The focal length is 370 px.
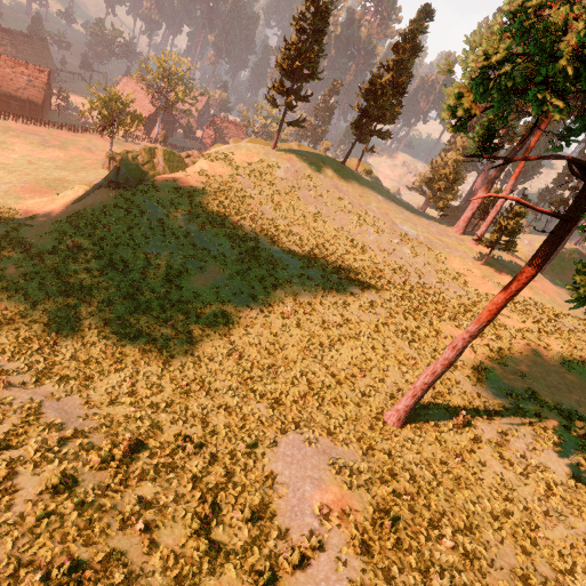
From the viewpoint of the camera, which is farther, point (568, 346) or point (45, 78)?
point (45, 78)

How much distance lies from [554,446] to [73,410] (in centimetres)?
1974

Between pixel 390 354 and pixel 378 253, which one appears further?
pixel 378 253

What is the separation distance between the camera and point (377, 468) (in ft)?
45.2

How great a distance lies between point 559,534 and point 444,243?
1196 inches

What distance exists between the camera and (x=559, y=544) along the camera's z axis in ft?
42.1

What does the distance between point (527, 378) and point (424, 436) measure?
29.1ft

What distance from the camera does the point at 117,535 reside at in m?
9.29

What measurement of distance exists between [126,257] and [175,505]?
17374mm

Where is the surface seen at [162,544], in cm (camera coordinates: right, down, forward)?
(-343, 657, 947)

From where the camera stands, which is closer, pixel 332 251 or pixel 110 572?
pixel 110 572

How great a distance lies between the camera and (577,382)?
73.5 ft

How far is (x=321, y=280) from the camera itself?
25093 mm

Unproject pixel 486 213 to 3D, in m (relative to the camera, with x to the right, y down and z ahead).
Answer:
(25.12, -10.58, 49.80)

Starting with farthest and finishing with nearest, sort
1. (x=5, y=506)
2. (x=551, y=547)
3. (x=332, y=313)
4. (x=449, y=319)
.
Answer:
(x=449, y=319) → (x=332, y=313) → (x=551, y=547) → (x=5, y=506)

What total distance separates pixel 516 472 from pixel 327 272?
15746 millimetres

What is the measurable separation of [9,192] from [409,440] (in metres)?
39.7

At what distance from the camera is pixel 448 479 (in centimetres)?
1447

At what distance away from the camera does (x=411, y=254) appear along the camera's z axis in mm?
34836

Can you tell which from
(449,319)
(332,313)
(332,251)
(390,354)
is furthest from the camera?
(332,251)

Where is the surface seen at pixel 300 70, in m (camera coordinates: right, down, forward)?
(0.72, -22.74, 36.96)

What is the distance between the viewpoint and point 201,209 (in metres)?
28.0

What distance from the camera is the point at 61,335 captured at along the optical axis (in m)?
17.9
